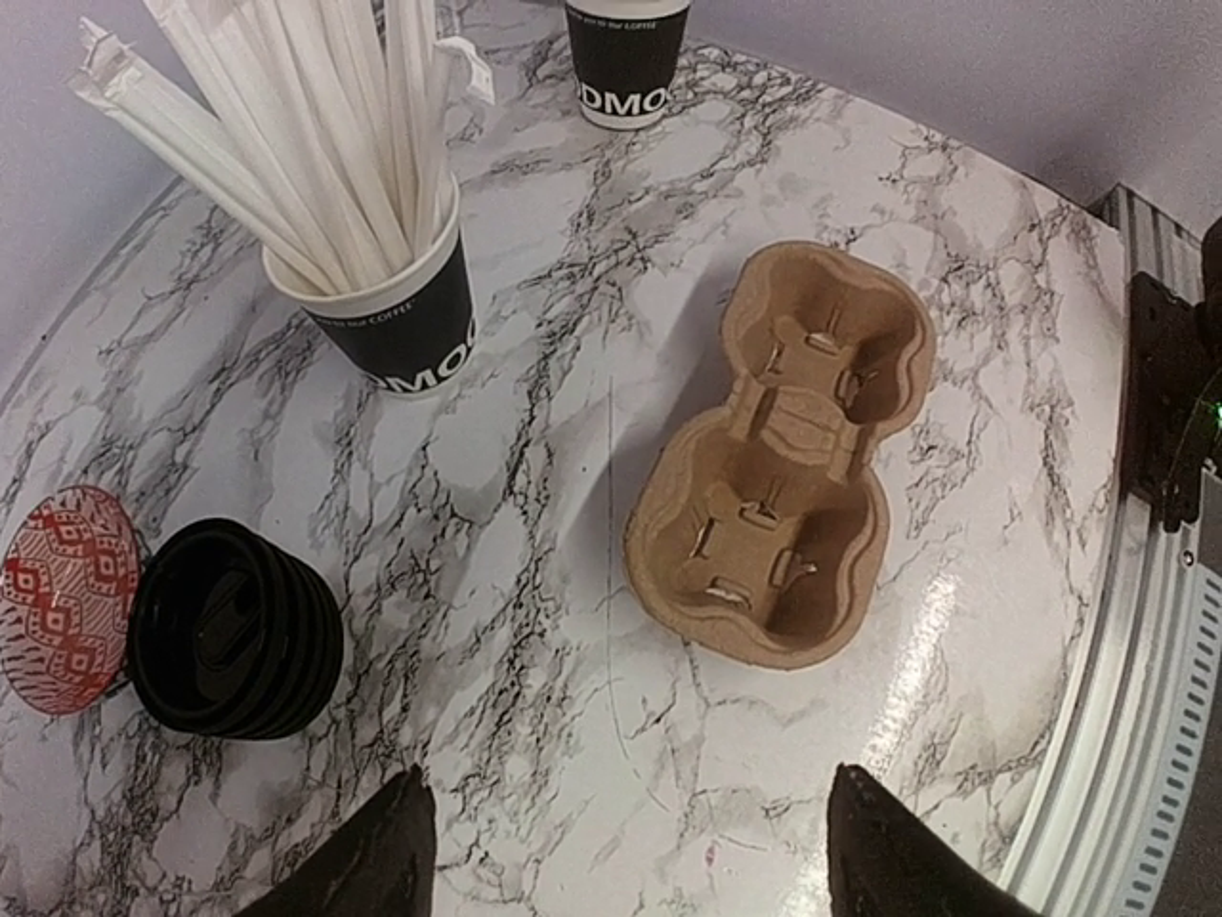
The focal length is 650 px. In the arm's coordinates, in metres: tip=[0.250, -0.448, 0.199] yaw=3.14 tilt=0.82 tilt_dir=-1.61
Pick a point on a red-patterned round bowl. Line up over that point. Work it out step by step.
Red-patterned round bowl: pixel (73, 558)
Going straight down, the gripper lands at: (618, 755)
Error right in the image ≈ -0.307 m
Error up in the image ≈ 0.077 m
Image right, in the arm's axes = (cos(yaw), sin(yaw)) = (cos(3.14), sin(3.14)) = (-1.000, 0.002)
Image up, in the arm's axes = (-sin(yaw), cos(yaw)) = (-0.002, -1.000)
Move = error right × image right + error up × image up = -0.307 × (-1.000, 0.002) + 0.077 × (-0.002, -1.000) = (0.307, -0.078) m
New position = tip + move = (0.250, -0.448) + (0.307, -0.078) = (0.557, -0.526) m
Length of the move = √(0.307² + (-0.078)²) = 0.317 m
Lined up to begin with (within 0.02 m)? 0.317 ≥ 0.02, so no
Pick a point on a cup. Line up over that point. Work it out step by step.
Cup: pixel (625, 42)
Going straight down, the gripper lands at: (618, 755)
Error right in the image ≈ 0.008 m
Error up in the image ≈ 0.389 m
Image right, in the arm's axes = (cos(yaw), sin(yaw)) = (cos(3.14), sin(3.14)) = (-1.000, 0.002)
Image up, in the arm's axes = (-sin(yaw), cos(yaw)) = (-0.002, -1.000)
Move = error right × image right + error up × image up = 0.008 × (-1.000, 0.002) + 0.389 × (-0.002, -1.000) = (-0.009, -0.389) m
New position = tip + move = (0.250, -0.448) + (-0.009, -0.389) = (0.241, -0.837) m
Length of the move = √((-0.009)² + (-0.389)²) = 0.389 m
Lined up to begin with (within 0.02 m)? 0.389 ≥ 0.02, so no
